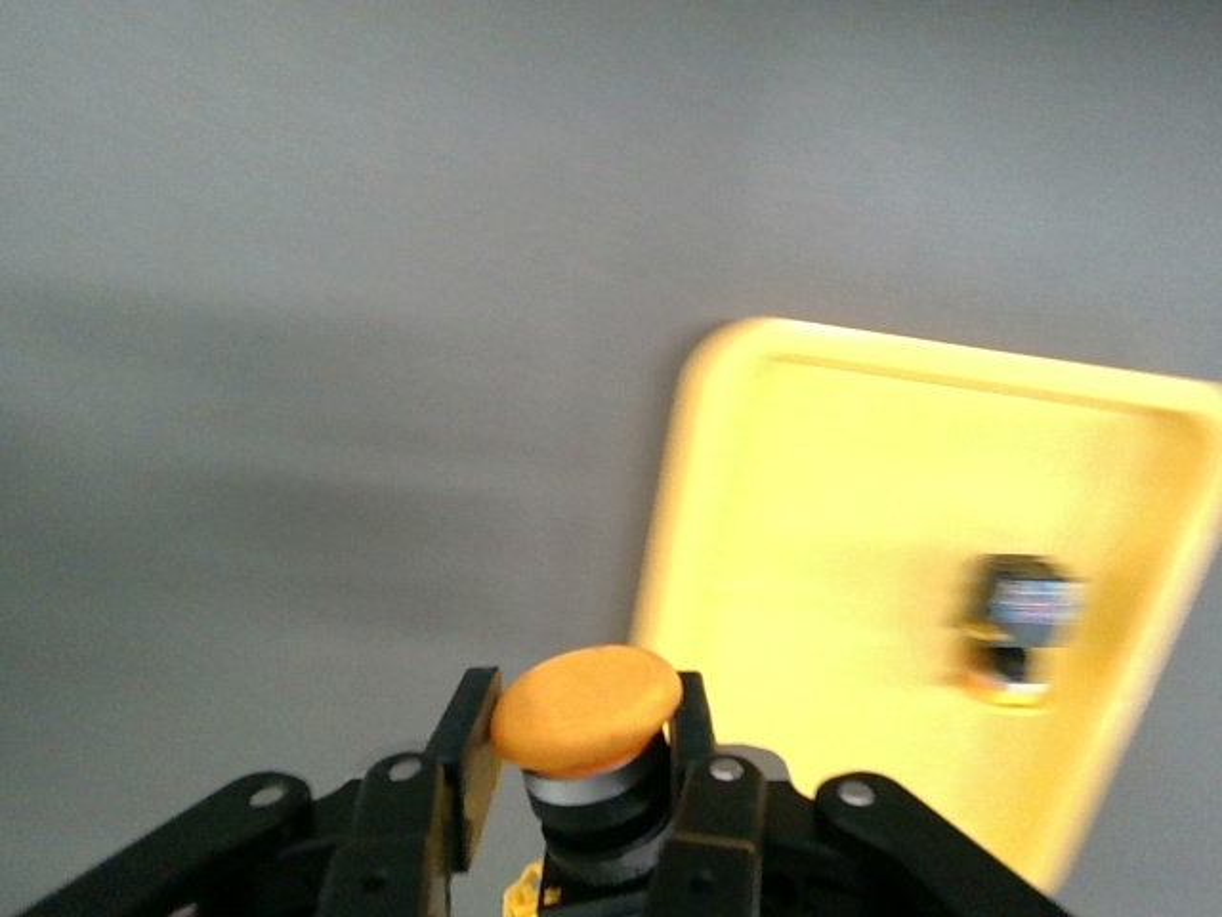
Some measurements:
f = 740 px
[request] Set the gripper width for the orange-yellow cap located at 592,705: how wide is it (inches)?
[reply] 1.4in, roughly.
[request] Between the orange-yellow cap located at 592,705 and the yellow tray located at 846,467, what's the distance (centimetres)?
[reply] They're about 26.5cm apart.
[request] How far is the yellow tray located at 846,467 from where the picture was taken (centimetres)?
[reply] Maybe 36.9cm.
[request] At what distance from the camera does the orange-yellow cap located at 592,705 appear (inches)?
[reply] 5.3in or so.
